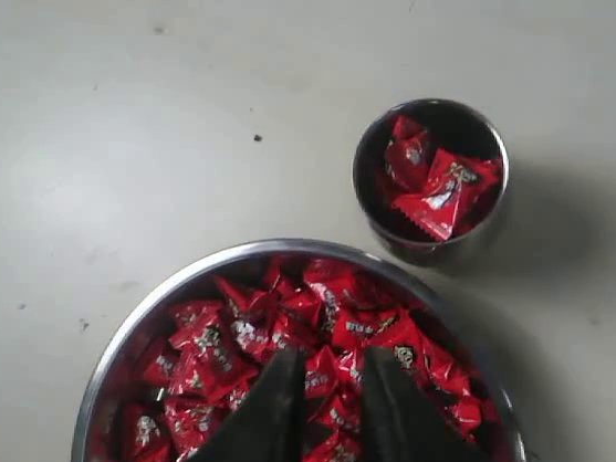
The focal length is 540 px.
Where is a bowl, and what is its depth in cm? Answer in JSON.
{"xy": [460, 129], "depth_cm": 24.3}
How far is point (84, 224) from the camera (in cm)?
36.3
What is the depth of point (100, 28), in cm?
38.6
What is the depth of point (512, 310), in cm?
28.7
